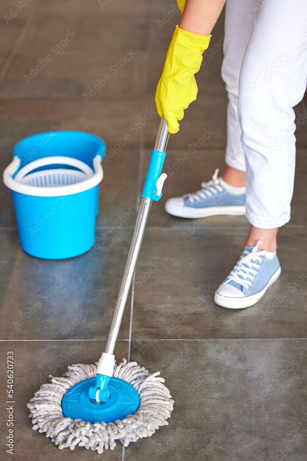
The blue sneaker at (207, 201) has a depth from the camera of 2.54 metres.
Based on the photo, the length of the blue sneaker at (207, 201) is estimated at 0.26 metres.
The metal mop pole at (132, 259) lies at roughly 1.78 metres from the camera.
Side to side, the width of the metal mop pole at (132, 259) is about 0.02 metres.
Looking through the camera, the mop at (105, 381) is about 1.74 metres away.
